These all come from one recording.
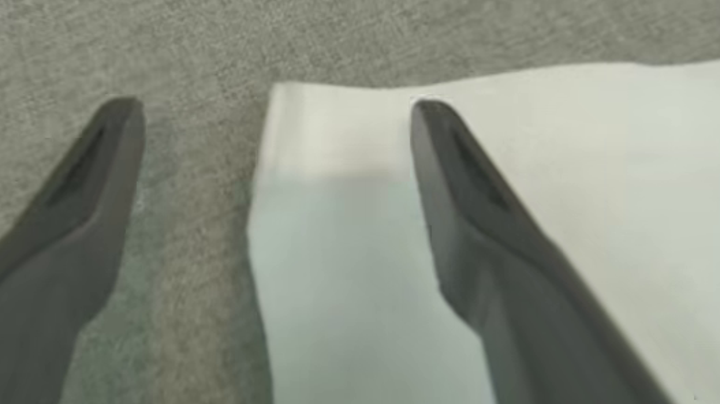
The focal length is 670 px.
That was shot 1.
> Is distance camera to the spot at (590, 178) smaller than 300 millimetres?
yes
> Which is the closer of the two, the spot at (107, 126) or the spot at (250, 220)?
the spot at (107, 126)
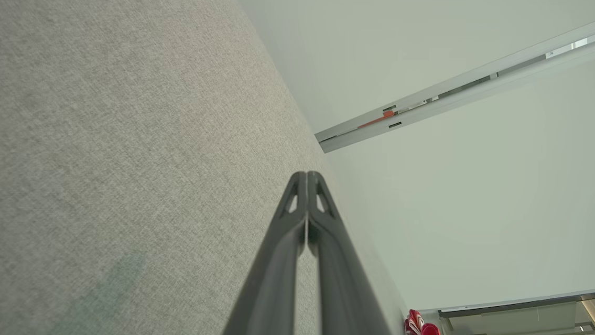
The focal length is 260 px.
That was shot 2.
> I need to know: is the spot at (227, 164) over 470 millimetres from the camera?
no
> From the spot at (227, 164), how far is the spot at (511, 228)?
1030 millimetres
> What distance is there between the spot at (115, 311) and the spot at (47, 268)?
39 millimetres
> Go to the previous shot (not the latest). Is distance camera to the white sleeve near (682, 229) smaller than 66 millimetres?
no
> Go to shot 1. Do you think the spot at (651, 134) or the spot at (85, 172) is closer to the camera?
the spot at (85, 172)
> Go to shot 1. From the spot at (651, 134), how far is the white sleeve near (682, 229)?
17 millimetres
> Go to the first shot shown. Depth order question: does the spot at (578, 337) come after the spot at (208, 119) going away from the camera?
no
